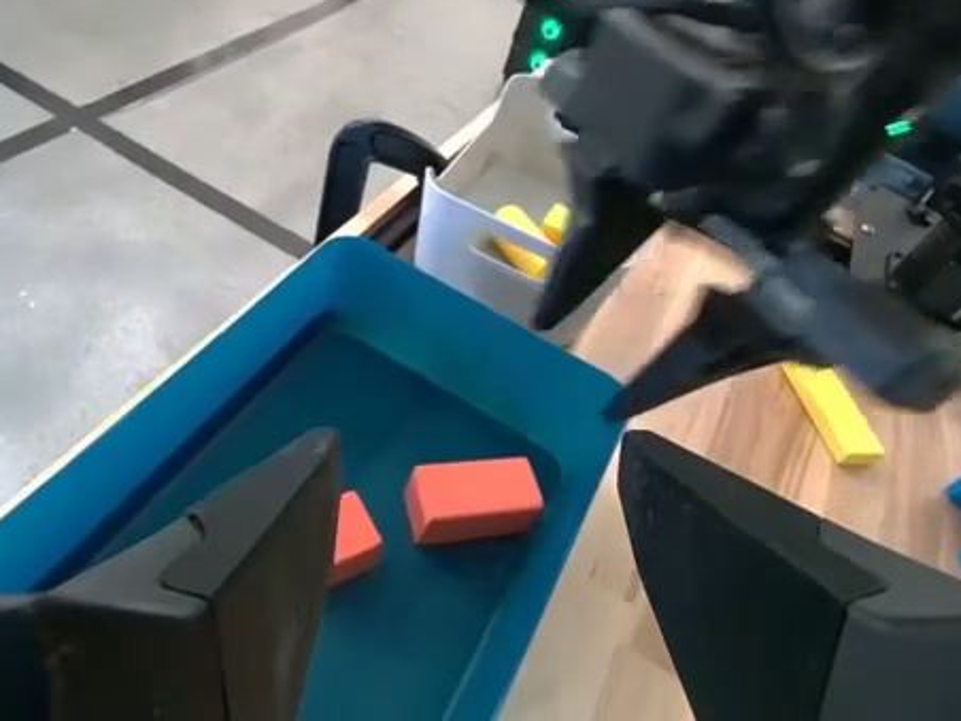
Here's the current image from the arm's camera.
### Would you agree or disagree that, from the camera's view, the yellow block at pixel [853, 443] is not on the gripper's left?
agree

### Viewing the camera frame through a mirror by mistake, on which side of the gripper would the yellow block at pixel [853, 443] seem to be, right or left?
left

